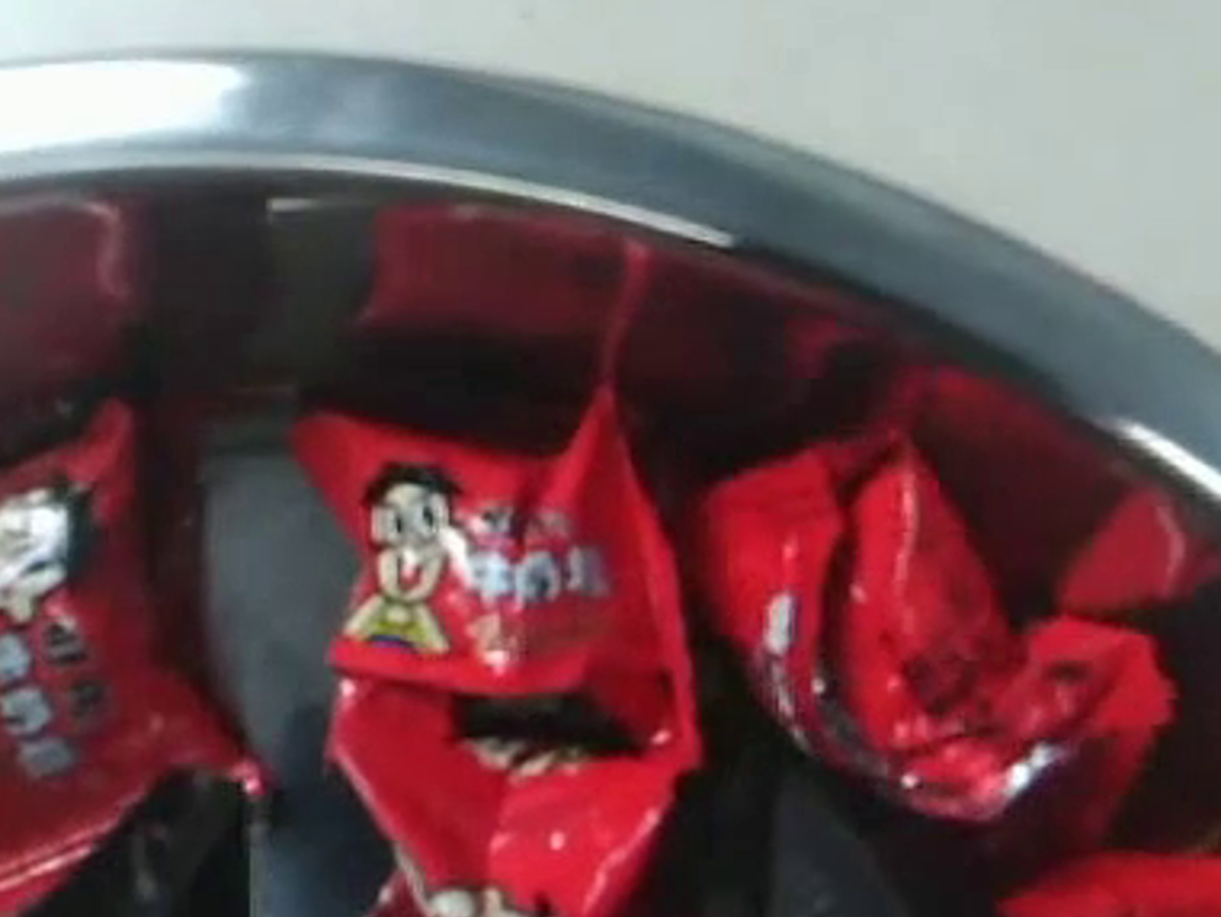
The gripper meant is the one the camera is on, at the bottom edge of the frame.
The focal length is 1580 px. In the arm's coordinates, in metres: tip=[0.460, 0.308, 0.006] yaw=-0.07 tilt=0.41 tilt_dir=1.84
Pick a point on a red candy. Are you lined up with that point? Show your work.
Red candy: at (523, 870)
Where the gripper would land: (519, 885)
Offset right in the picture: about 0.001 m
Offset up in the picture: about 0.002 m
Picture right, in the arm's axes = (cos(yaw), sin(yaw)) = (cos(-0.07), sin(-0.07)) = (0.998, -0.070)
Picture up, in the arm's axes = (-sin(yaw), cos(yaw)) = (0.070, 0.998)
Move = offset right * picture right + offset up * picture up = 0.001 * (0.998, -0.070) + 0.002 * (0.070, 0.998) = (0.001, 0.002) m
Goal = tip + move = (0.460, 0.308) + (0.001, 0.002) = (0.461, 0.310) m
Distance to move = sqrt(0.001^2 + 0.002^2) = 0.002 m
Lined up (within 0.02 m)? 0.002 < 0.02, so yes
